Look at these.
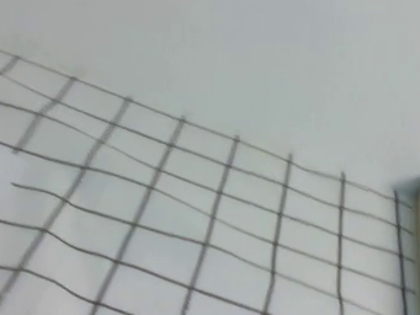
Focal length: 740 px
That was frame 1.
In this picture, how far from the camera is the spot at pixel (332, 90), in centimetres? about 59.5 cm
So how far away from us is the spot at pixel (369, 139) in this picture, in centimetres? about 61.3 cm
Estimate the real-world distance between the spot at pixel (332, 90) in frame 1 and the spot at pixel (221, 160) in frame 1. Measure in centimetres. about 10.4 cm
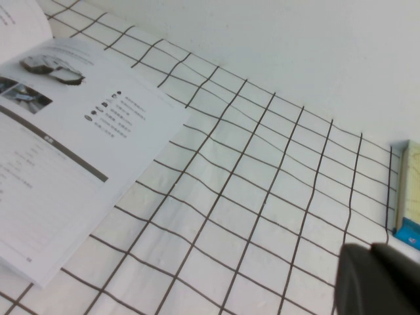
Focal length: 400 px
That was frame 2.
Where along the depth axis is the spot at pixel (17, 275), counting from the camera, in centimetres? about 31.5 cm
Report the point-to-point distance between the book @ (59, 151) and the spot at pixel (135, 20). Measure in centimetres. about 31.2 cm
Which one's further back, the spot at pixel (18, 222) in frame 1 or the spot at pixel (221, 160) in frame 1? the spot at pixel (221, 160) in frame 1
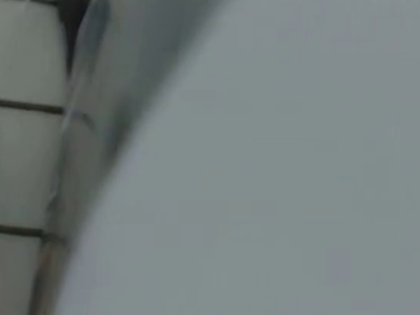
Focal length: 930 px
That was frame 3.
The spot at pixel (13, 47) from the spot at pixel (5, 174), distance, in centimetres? about 5.0 cm
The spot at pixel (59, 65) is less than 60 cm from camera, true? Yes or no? yes
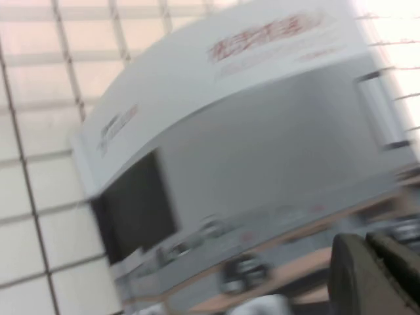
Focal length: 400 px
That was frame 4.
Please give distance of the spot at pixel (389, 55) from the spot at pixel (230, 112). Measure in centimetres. about 42.2 cm
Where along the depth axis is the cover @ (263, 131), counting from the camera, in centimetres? about 25.2 cm
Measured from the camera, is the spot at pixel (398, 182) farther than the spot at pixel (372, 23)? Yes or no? no
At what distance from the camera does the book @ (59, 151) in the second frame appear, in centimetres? about 39.7 cm
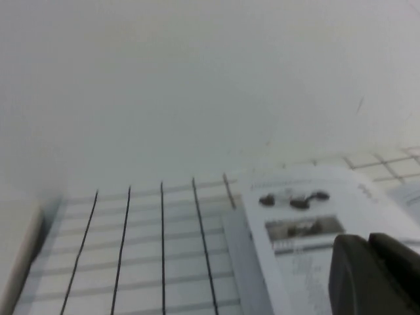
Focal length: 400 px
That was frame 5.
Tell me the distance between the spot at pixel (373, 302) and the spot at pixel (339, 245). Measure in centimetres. about 3.2 cm
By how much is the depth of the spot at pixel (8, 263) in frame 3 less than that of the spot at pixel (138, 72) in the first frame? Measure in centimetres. 34.6 cm
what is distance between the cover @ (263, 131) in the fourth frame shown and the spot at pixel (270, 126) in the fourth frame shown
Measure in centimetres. about 0.6 cm
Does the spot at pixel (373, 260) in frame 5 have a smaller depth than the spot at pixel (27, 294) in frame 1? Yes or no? yes
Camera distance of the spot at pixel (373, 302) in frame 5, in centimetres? about 7.6 cm
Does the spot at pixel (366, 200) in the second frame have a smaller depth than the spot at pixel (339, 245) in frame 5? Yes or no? no
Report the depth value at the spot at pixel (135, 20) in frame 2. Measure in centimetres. about 62.3 cm
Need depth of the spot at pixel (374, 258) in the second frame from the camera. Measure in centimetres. about 10.4 cm
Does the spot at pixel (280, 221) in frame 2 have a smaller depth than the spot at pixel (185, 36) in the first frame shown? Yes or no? yes
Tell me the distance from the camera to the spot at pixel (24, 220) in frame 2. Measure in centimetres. about 34.0 cm
